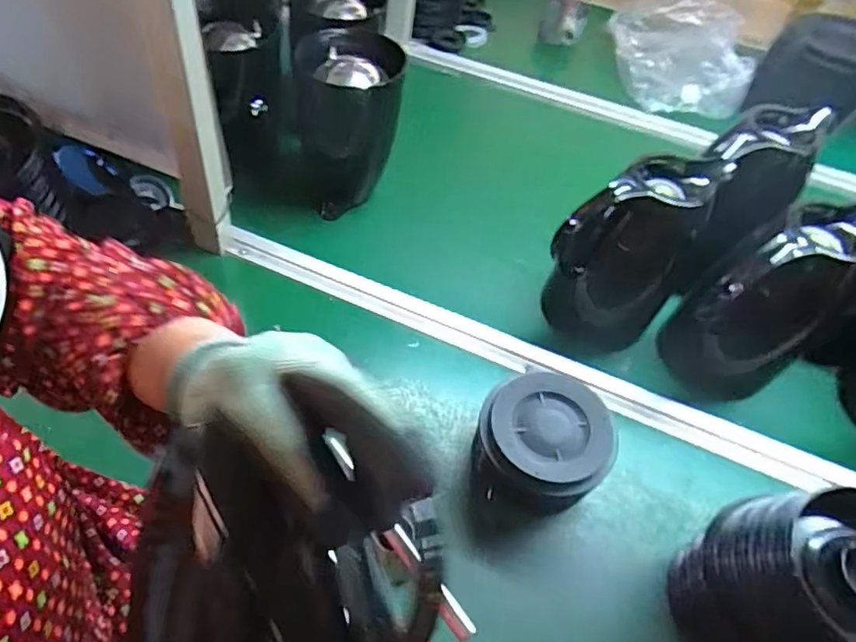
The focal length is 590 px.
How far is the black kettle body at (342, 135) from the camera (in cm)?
74.8
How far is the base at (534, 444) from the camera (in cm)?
56.4
